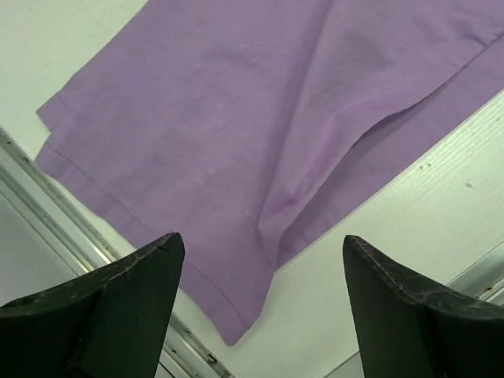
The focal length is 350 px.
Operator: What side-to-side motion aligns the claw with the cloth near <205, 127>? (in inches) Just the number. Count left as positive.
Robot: +1.6
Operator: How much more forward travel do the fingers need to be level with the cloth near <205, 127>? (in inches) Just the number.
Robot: 4.0
